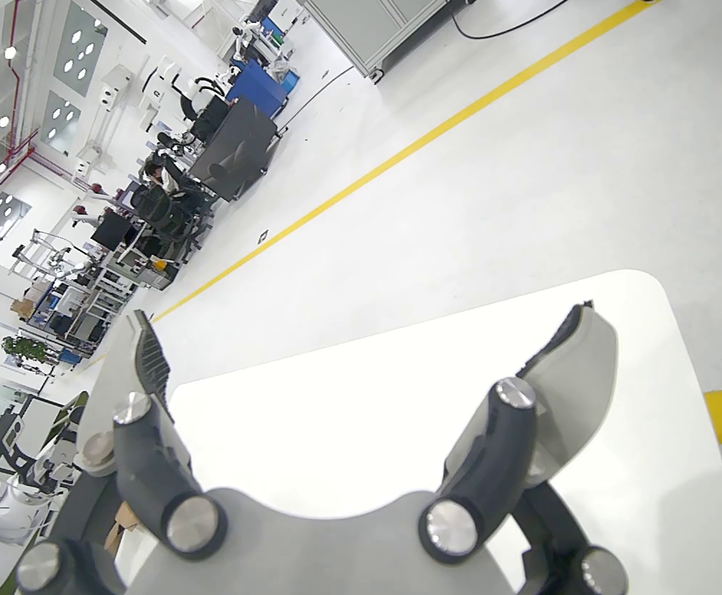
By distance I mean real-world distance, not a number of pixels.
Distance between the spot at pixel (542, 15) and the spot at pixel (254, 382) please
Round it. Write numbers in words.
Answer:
Two hundred sixteen centimetres.
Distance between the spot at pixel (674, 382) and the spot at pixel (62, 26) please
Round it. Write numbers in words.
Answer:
Eight hundred forty-eight centimetres.
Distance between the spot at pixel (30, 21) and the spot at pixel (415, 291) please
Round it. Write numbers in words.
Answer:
Seven hundred seventy-three centimetres.
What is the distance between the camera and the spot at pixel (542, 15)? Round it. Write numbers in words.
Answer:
One hundred sixty-one centimetres.
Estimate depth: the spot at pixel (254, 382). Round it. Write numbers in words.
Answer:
Sixty-four centimetres.
